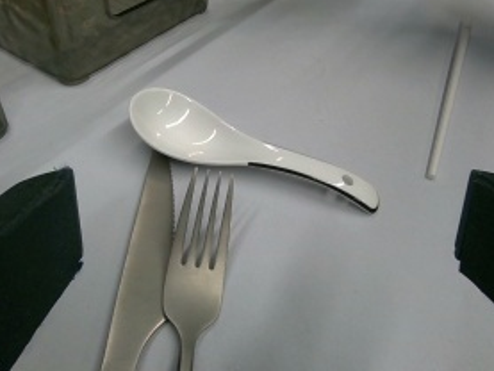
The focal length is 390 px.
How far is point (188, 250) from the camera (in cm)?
16.8
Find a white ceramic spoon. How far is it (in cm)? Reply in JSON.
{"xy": [173, 123], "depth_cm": 20.7}
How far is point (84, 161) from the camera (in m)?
0.20
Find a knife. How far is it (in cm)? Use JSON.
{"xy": [138, 309], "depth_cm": 14.7}
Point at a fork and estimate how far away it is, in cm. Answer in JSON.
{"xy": [193, 295], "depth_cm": 15.3}
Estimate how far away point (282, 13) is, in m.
0.34
